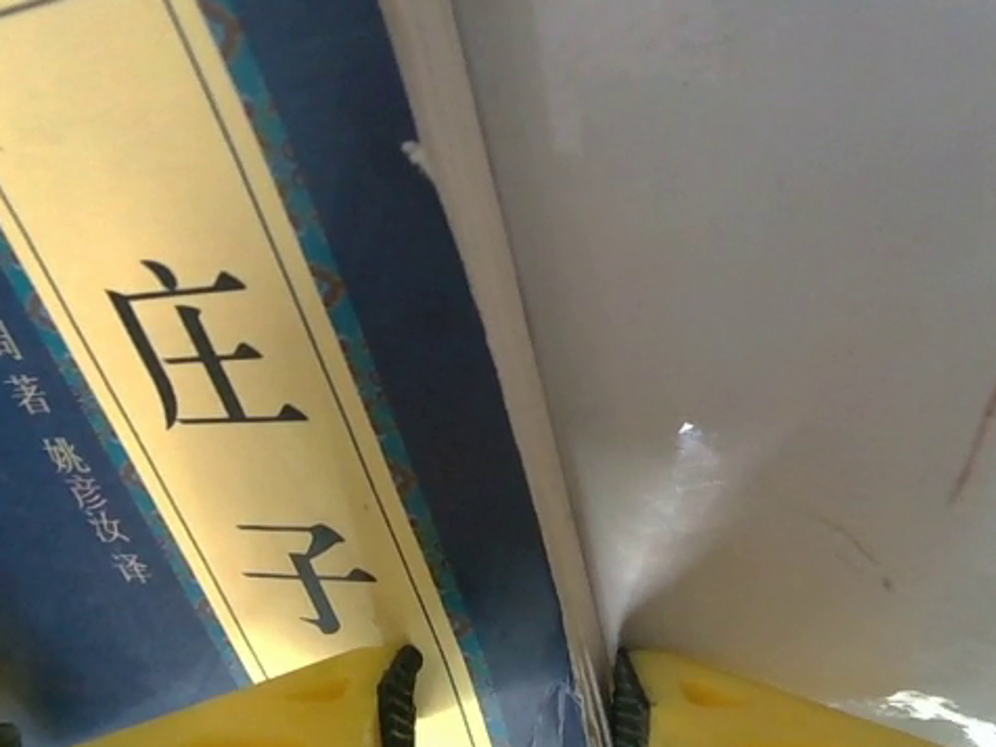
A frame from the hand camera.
Operator: Where would the yellow-gold label at pixel (x=195, y=352) land, top or bottom, once the image is given a quarter-turn counterclockwise?
Robot: bottom
Operator: With the camera held level facing south, which way from centre lies the yellow-gold label at pixel (x=195, y=352), west or east?
Robot: east
